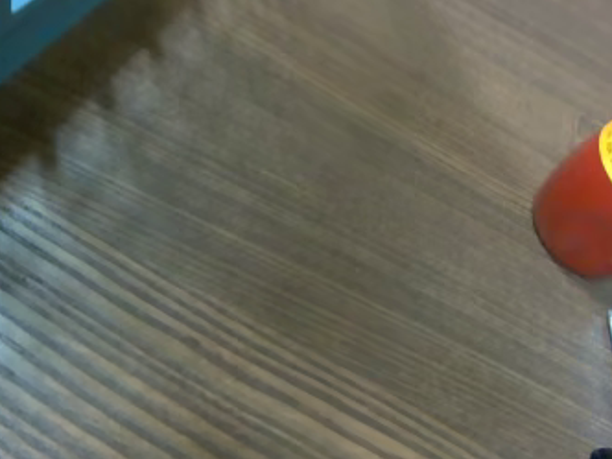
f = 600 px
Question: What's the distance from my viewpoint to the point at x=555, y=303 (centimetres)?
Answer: about 27 centimetres

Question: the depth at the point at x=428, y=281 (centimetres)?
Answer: about 25 centimetres

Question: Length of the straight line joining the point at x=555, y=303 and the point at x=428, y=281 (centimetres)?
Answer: about 7 centimetres

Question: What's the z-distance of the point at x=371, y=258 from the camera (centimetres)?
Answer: about 25 centimetres

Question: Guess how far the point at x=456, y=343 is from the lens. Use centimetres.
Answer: about 24 centimetres

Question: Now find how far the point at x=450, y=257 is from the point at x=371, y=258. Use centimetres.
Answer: about 4 centimetres

